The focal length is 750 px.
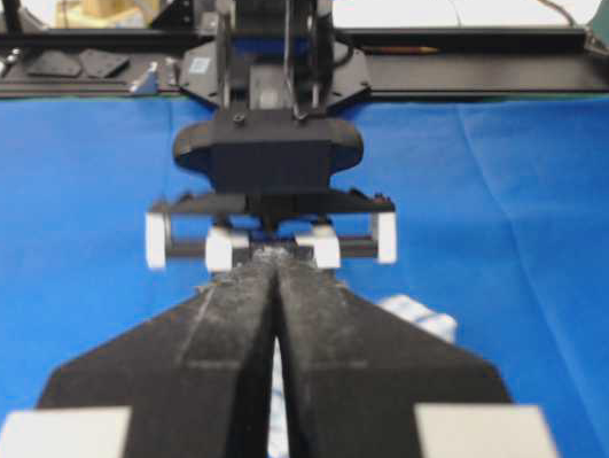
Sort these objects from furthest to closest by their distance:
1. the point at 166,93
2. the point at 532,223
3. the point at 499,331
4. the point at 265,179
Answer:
1. the point at 166,93
2. the point at 532,223
3. the point at 499,331
4. the point at 265,179

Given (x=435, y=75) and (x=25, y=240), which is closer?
(x=25, y=240)

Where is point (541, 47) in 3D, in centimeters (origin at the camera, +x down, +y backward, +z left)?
(-21.6, -90.4, -28.3)

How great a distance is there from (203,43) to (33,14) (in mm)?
212

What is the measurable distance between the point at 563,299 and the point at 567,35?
1.576 ft

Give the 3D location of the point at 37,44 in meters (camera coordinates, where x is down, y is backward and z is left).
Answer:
(-0.221, -0.884, 0.319)

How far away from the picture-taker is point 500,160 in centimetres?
68.4

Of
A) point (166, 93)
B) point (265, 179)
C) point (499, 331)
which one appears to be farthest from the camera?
point (166, 93)

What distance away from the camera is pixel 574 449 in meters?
0.430

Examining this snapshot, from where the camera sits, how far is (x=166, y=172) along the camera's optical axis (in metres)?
0.653

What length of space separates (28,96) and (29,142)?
100 millimetres

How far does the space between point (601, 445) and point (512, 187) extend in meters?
0.268

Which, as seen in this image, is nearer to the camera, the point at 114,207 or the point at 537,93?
the point at 114,207

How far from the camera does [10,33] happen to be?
880 millimetres

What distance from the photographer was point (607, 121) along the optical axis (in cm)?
74.7

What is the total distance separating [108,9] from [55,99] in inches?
87.93

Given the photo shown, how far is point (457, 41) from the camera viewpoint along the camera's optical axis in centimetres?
89.9

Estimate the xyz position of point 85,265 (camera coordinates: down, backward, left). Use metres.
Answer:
(0.027, -0.549, 0.163)

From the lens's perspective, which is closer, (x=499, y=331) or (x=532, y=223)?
(x=499, y=331)

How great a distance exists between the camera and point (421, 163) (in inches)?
26.60

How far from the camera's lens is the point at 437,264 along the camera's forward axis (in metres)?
0.561

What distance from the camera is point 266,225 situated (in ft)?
1.445

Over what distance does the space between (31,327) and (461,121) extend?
45.2cm
